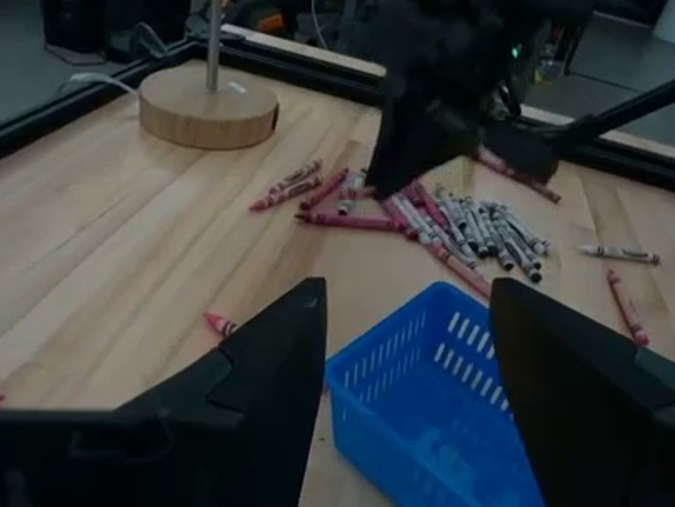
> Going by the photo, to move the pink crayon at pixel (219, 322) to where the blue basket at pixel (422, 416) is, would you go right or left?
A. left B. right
B
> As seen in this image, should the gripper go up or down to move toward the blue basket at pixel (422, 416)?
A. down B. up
A
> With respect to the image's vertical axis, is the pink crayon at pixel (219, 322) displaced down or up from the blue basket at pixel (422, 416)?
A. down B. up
B
